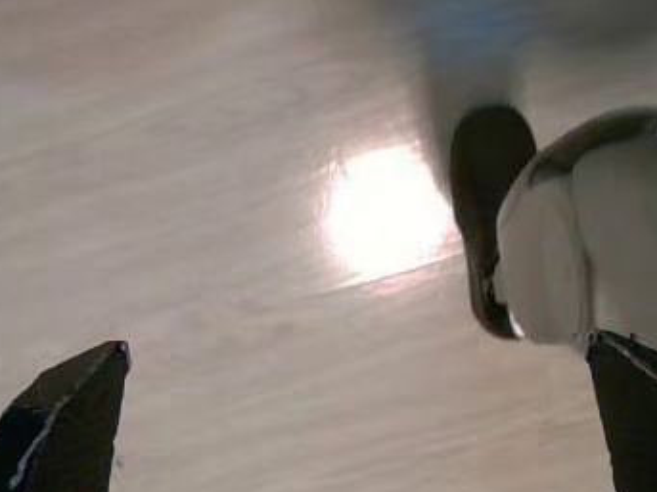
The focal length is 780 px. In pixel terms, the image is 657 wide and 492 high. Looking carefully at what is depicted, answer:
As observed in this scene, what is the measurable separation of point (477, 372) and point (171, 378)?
264 mm

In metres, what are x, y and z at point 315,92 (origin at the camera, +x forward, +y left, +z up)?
(0.609, 0.011, 0.120)

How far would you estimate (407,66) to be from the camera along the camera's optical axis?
1.977ft

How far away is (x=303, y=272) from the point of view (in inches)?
25.55

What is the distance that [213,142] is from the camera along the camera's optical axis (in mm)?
621

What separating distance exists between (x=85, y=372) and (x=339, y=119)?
53.3cm

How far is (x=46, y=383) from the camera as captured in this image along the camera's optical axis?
3.62 inches

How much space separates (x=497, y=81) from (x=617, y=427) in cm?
52.8

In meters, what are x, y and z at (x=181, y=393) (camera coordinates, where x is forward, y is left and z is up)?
(0.678, 0.129, -0.129)

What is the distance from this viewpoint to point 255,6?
0.595 metres

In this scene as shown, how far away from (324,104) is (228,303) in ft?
0.606

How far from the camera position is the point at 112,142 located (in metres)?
0.622

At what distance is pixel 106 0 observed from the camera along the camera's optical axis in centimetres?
59.4

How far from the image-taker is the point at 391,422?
686mm

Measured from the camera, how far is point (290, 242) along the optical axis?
2.106ft

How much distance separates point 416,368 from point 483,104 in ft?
0.748

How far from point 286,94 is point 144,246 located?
172 millimetres

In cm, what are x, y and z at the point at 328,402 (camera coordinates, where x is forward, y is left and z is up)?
(68.1, 0.1, -13.6)
